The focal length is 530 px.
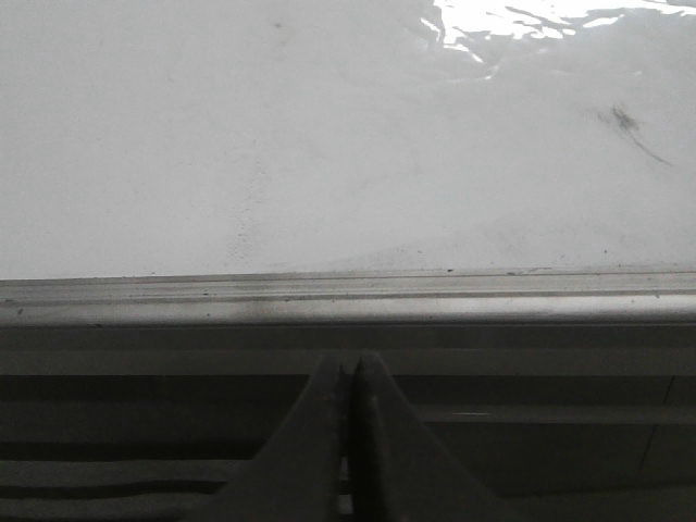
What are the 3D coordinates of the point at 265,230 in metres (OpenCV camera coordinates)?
(-0.034, -0.004, 0.223)

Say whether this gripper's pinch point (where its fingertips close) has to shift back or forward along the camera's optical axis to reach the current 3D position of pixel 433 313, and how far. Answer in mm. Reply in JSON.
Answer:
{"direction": "forward", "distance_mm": 90}

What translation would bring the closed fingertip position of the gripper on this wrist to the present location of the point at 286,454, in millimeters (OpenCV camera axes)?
(-8, -4, -42)

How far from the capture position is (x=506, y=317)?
0.204 metres

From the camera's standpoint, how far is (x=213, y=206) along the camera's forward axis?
0.226m

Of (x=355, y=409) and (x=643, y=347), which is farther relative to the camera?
(x=643, y=347)

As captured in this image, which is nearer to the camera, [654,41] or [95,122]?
[654,41]

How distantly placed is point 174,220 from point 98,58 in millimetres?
81

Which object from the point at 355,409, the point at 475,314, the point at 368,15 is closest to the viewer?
the point at 355,409

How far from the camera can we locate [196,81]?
23.3cm

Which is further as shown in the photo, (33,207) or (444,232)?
(33,207)

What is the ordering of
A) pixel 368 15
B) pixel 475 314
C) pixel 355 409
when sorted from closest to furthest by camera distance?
pixel 355 409
pixel 475 314
pixel 368 15

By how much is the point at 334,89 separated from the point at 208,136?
0.188 ft

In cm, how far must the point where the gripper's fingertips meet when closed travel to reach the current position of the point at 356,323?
9.4

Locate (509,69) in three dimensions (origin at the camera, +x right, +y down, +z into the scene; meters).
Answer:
(0.065, -0.069, 0.217)

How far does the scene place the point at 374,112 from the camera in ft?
0.728

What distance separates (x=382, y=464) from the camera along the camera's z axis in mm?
73

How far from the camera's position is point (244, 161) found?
0.227 metres

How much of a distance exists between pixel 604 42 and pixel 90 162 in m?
0.218

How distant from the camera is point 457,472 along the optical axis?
0.236 ft

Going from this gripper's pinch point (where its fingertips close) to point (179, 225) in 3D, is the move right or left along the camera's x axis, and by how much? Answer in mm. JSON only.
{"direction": "left", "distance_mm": 71}

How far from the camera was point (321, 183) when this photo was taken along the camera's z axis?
222mm

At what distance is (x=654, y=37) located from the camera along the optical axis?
0.694 ft

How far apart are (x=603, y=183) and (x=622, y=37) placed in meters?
0.059

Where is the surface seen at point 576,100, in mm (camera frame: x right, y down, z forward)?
(90, -55, 213)

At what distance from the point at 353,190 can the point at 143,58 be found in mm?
111
